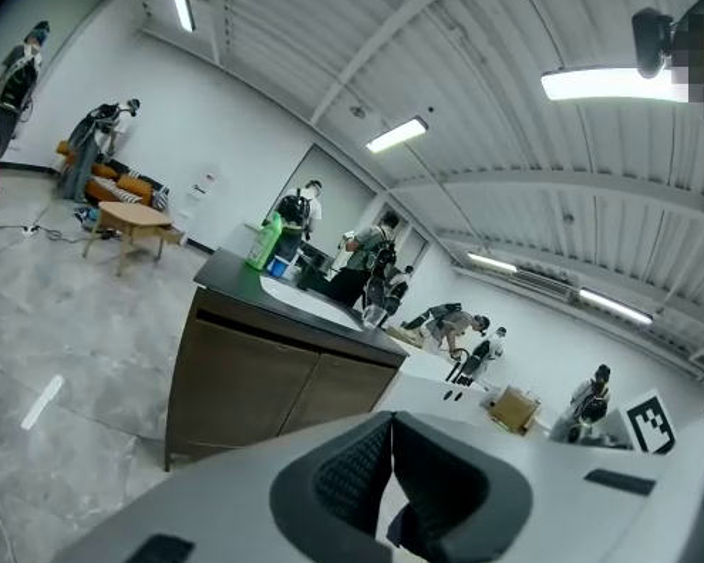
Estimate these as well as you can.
> Determine whether point (427, 276) is positioned farther from the camera than point (397, 397). Answer yes or no.
yes
> Point (501, 212) or point (360, 228): which one is farther away from the camera?
point (360, 228)
> Point (583, 282) is how far from point (548, 424)? Give it in centimeters.
274 cm
> Does point (583, 282) appear closer to the camera than point (481, 258) in this picture? Answer yes or no.
yes
> Can you tell how far point (548, 424) is from the camera? Give it in centimeters.
241 cm
> Let me check the distance from point (360, 228) to point (427, 276). Give it in centimeters.
207 cm
> Can you measure point (397, 397) to point (481, 258)? Give it in centimeters.
388 cm
